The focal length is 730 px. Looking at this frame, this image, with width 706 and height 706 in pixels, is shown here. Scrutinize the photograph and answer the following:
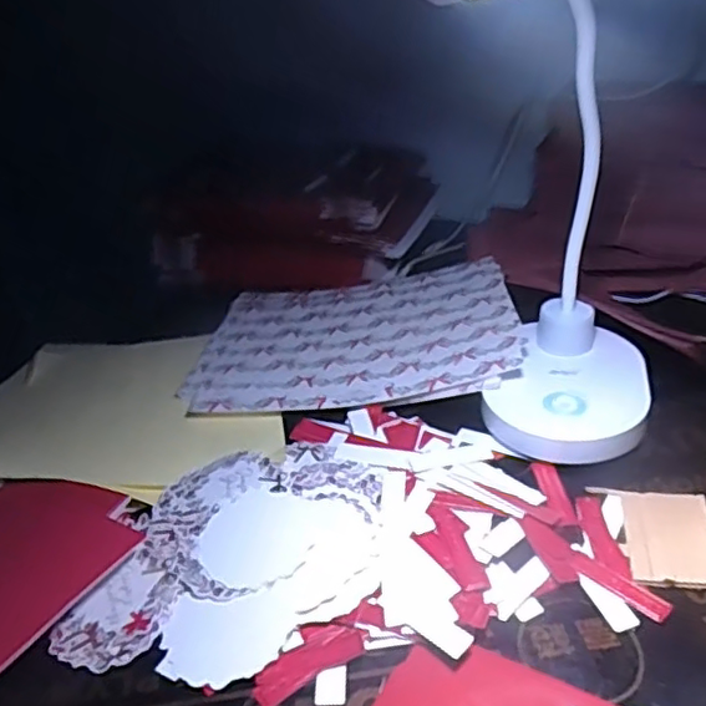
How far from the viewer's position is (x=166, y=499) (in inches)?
19.27

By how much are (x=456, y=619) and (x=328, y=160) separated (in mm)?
607

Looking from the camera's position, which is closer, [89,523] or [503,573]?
[503,573]

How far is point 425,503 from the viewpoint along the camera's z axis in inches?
18.73

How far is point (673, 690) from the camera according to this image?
365 millimetres

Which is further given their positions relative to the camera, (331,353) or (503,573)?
(331,353)

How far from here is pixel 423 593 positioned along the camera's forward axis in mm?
413

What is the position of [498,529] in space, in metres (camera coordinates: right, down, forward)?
(0.090, 0.110, 0.456)

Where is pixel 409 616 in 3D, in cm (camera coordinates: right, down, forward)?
(3.1, 14.4, 40.1)

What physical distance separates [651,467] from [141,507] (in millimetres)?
346

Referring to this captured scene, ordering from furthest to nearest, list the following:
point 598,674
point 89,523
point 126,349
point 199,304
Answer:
point 199,304
point 126,349
point 89,523
point 598,674

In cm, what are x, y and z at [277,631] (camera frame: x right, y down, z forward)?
(-4.1, 15.2, 40.2)

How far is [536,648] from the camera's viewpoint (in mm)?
388

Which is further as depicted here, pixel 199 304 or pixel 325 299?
pixel 199 304

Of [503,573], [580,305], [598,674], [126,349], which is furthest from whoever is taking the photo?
[126,349]

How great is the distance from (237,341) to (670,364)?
0.362 metres

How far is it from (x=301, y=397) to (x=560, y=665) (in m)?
0.282

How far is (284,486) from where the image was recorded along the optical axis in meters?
0.485

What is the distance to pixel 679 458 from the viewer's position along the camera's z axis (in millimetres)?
500

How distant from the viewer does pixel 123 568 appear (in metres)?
0.448

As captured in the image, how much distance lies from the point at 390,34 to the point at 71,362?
0.489 metres

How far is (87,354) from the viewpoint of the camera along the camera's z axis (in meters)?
0.693

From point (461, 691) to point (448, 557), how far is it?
0.283 feet
